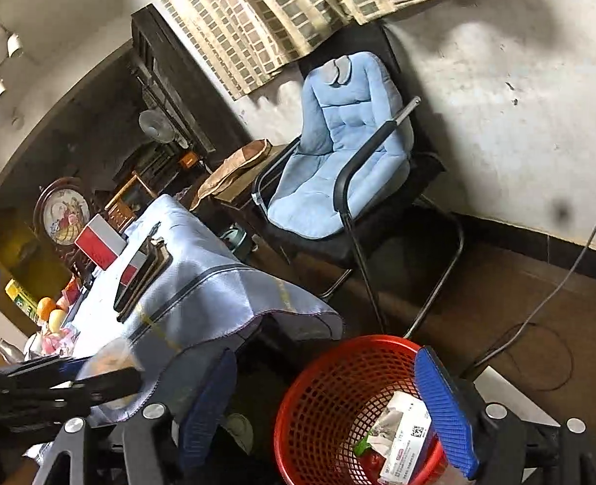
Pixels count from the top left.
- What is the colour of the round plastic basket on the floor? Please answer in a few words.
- Bright red.
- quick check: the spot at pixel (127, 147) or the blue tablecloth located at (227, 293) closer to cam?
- the blue tablecloth located at (227, 293)
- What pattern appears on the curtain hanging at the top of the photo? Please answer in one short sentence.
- The curtain bears a pattern of small brownish rectangles on a pale background.
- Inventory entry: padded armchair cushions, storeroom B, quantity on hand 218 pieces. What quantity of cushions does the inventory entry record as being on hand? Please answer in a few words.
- 218 pieces.
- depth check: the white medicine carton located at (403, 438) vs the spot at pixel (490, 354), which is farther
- the spot at pixel (490, 354)
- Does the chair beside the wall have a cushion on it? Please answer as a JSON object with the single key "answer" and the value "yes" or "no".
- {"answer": "yes"}
